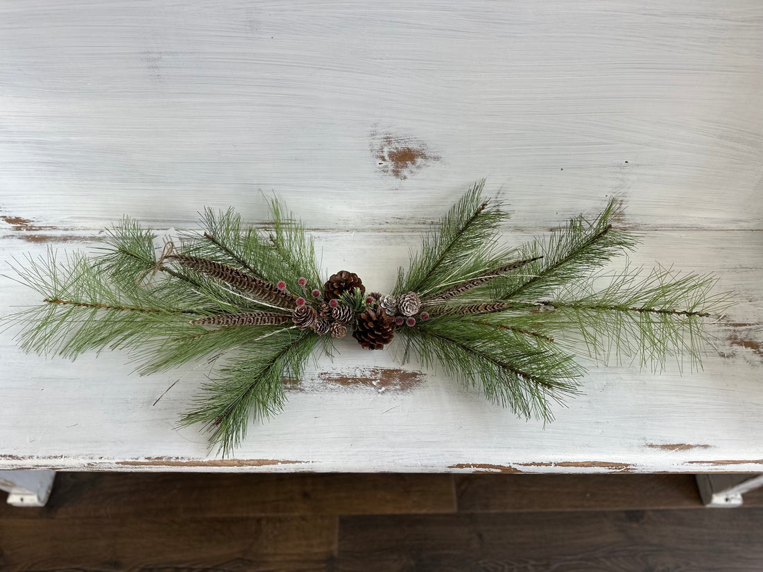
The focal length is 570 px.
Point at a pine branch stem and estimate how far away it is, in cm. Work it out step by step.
Pixel: (625, 309)
Edge pixels: (536, 304), (709, 313)
Apparent size = sqrt((709 - 536)**2 + (313 - 304)**2) = 173 px
True size ~ 19.5 cm
Depth = focal length * true size / apparent size = 570 * 19.5 / 173 = 64.2 cm
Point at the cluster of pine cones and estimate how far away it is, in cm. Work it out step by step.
Pixel: (360, 322)
Edge pixels: (295, 310), (427, 317)
Apparent size = sqrt((427 - 295)**2 + (317 - 310)**2) = 132 px
True size ~ 15.0 cm
Depth = focal length * true size / apparent size = 570 * 15.0 / 132 = 64.8 cm
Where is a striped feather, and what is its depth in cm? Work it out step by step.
Pixel: (237, 280)
Edge pixels: (173, 254), (295, 303)
Apparent size = sqrt((295 - 173)**2 + (303 - 254)**2) = 131 px
True size ~ 13.7 cm
Depth = focal length * true size / apparent size = 570 * 13.7 / 131 = 59.6 cm
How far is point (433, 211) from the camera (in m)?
0.730
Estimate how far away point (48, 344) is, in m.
0.669
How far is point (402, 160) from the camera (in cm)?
68.1
